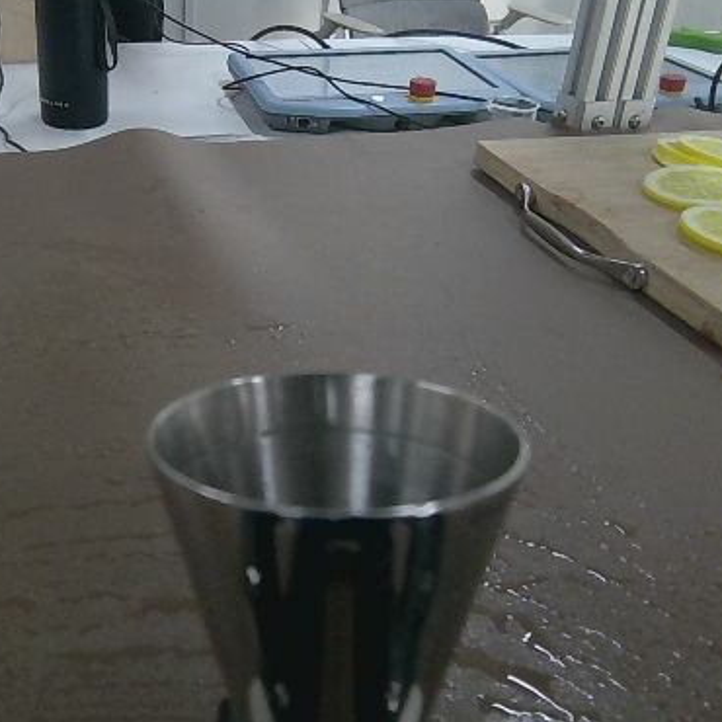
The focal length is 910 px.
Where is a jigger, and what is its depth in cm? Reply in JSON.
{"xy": [297, 551], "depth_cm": 14.5}
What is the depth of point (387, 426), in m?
0.186
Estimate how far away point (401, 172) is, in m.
0.587
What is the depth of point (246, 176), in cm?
56.7
